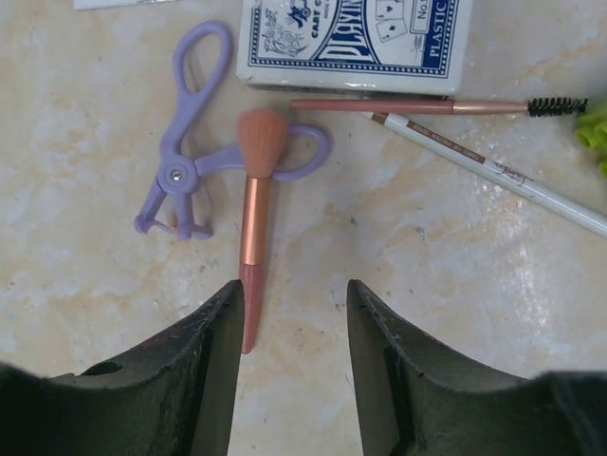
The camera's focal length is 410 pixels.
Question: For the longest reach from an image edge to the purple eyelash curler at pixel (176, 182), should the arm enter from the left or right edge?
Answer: right

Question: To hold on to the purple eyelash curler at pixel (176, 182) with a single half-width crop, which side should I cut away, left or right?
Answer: right

